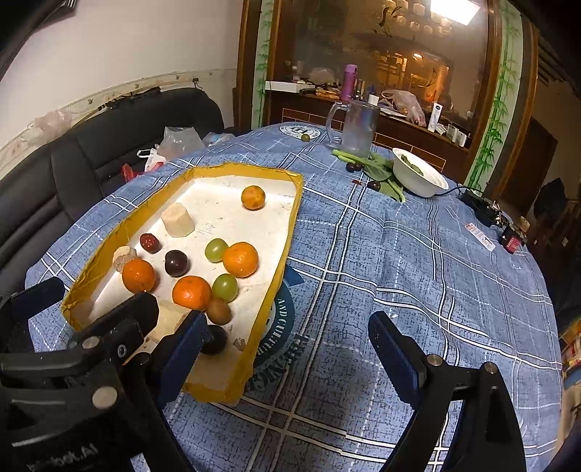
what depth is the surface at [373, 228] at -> about 30.5 cm
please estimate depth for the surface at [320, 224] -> about 28.5 cm
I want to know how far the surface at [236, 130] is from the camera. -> about 125.1 cm
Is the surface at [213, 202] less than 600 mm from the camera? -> yes
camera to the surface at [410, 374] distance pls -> about 6.2 cm
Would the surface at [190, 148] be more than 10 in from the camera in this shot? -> yes
